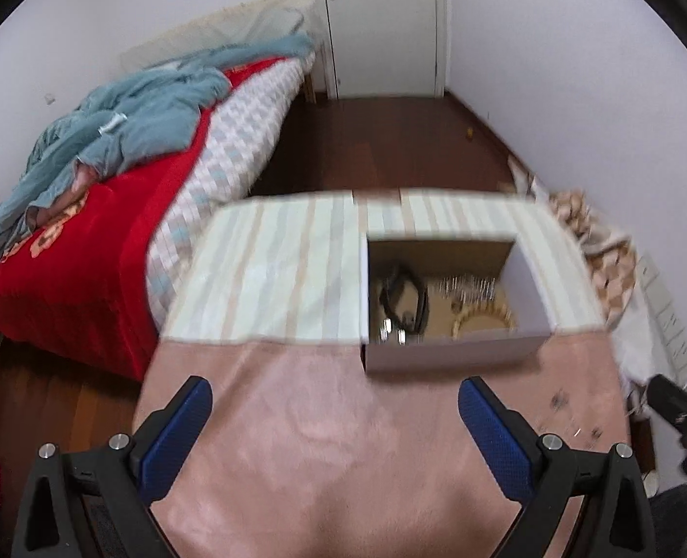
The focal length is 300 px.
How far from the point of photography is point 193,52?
147.1 cm

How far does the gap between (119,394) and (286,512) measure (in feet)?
2.759

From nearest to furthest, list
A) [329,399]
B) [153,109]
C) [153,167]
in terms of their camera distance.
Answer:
1. [329,399]
2. [153,167]
3. [153,109]

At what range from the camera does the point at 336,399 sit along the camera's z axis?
0.863 ft

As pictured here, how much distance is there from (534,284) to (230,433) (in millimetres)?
329

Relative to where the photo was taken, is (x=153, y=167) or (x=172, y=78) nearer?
(x=153, y=167)

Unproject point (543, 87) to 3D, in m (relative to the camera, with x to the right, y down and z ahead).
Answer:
(0.837, -0.805, 0.841)

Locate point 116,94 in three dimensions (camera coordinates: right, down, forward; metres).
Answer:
(-0.784, -0.662, 0.663)

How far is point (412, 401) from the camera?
257mm

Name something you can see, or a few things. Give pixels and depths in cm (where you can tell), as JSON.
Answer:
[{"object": "striped cloth", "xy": [272, 272], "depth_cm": 36.5}, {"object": "pink cloth", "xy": [331, 471], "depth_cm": 22.0}, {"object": "silver chain", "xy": [469, 284]}, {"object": "black band", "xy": [401, 298]}, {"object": "white cardboard box", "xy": [452, 350], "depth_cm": 23.6}, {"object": "wooden bead bracelet", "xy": [479, 318]}]

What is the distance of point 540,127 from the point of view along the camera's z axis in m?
0.965

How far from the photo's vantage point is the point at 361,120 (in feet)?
5.543

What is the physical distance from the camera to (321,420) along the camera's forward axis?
0.824ft

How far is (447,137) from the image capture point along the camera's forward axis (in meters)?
1.500

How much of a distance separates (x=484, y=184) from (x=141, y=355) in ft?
4.511

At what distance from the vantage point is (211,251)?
15.68 inches

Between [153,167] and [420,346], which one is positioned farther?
[153,167]

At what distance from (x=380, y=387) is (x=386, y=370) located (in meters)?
0.018
